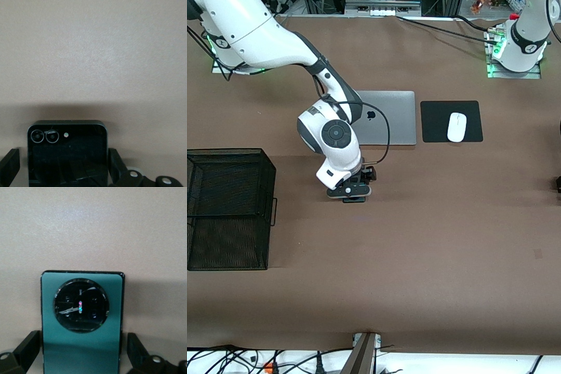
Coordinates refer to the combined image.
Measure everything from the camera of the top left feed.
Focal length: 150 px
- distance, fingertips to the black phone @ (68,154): 0.032 metres
